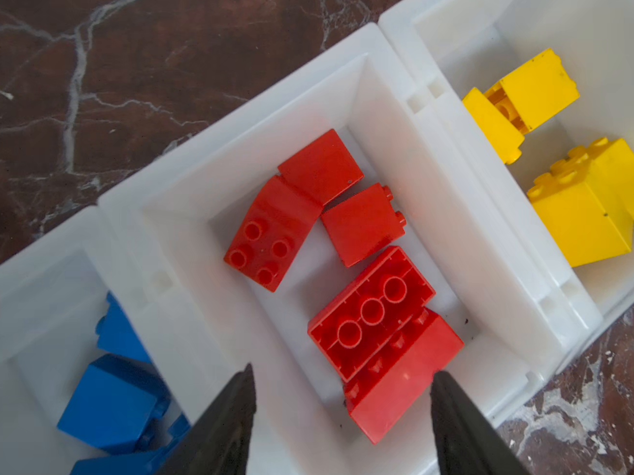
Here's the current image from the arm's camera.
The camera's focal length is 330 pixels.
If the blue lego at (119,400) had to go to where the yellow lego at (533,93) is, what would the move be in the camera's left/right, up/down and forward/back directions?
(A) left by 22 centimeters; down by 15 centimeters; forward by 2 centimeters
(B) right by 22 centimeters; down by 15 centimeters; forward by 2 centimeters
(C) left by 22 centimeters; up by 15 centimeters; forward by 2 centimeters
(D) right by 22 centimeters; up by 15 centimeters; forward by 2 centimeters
D

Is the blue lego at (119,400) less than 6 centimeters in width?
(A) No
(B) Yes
B

